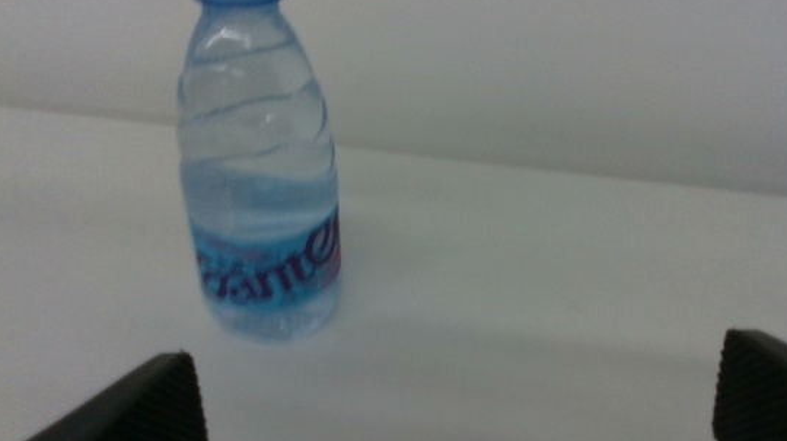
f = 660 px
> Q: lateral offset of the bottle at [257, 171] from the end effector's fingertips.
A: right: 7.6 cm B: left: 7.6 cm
B: left: 7.6 cm
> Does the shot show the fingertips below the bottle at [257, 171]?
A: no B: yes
B: yes
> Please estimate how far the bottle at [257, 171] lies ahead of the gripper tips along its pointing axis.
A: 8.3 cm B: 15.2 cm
B: 15.2 cm
